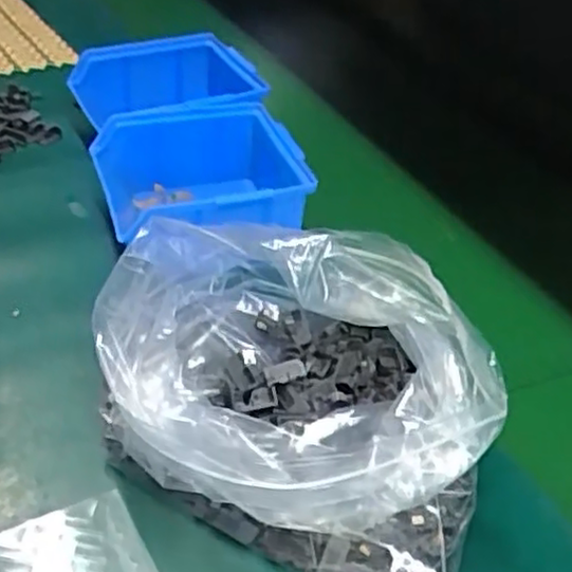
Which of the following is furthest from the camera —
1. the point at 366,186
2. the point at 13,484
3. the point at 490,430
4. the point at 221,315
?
the point at 366,186

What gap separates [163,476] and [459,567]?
143mm

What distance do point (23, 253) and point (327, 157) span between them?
13.36 inches

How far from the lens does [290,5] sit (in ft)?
3.66

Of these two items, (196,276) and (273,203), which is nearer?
(196,276)

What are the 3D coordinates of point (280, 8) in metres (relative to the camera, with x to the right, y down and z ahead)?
(-0.009, -0.397, 1.105)

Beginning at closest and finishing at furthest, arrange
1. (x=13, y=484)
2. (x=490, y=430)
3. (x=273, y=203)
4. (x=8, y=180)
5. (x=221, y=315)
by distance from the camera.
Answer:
(x=490, y=430) → (x=13, y=484) → (x=221, y=315) → (x=273, y=203) → (x=8, y=180)

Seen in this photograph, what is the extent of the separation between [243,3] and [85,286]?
0.78 metres

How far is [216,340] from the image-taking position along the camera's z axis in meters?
0.40

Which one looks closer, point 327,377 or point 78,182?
point 327,377

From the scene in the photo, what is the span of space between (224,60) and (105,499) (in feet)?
1.32

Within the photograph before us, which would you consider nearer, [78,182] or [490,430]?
[490,430]

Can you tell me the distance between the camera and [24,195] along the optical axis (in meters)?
0.56

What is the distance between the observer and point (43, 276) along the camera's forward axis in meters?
0.50

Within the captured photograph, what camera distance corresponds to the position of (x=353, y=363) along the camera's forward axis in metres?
0.41

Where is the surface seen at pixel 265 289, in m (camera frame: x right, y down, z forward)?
(-0.012, 0.002, 0.436)

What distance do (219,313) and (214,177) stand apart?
0.18 metres

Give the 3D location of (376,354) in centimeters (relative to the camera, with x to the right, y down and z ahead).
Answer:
(5.0, 3.8, 42.5)

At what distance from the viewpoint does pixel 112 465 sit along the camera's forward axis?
37.7cm

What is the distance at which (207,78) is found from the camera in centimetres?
63.7

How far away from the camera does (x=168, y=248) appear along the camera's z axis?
0.43 m

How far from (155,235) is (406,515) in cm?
20.3

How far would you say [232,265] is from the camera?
0.44m
